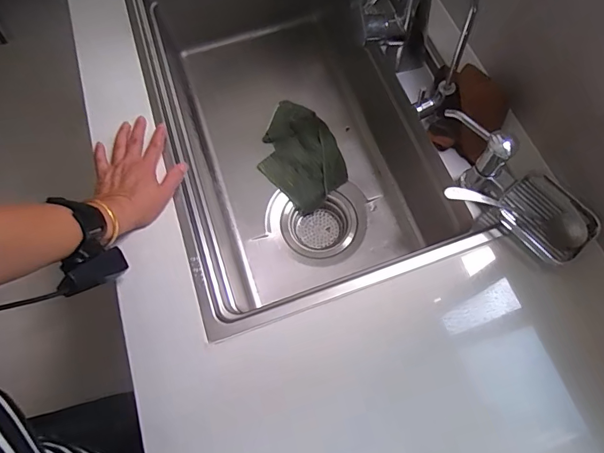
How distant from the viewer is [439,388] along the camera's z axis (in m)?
0.508

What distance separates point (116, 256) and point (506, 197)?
0.499 meters

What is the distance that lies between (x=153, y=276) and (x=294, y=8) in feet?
2.087

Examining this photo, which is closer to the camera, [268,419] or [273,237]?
[268,419]

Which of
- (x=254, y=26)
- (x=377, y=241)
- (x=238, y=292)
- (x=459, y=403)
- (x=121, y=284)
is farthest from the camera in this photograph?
(x=254, y=26)

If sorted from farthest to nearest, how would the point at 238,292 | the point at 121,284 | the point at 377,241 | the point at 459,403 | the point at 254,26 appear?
the point at 254,26 > the point at 377,241 > the point at 238,292 > the point at 121,284 > the point at 459,403

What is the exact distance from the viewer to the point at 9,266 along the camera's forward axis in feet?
1.286

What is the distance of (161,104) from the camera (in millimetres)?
755

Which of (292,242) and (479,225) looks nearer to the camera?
(479,225)

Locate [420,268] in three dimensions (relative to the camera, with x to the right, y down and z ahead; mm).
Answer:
(154, 53, 552)

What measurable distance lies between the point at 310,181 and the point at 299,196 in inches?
1.44

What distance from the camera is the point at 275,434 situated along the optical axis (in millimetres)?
514

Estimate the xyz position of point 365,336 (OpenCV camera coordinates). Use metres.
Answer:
(0.079, 0.134, 0.535)

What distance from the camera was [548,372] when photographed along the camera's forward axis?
1.660ft

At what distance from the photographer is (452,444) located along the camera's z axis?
487mm

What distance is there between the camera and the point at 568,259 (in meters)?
0.542

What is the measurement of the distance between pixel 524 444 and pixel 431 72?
21.28 inches

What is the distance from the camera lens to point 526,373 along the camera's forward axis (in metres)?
0.507

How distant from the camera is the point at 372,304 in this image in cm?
54.1

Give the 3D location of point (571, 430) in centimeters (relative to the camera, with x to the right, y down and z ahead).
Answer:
(30.4, 22.9, 48.2)

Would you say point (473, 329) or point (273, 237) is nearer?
point (473, 329)

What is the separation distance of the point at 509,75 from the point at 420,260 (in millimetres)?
309

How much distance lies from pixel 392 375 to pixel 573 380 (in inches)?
9.74
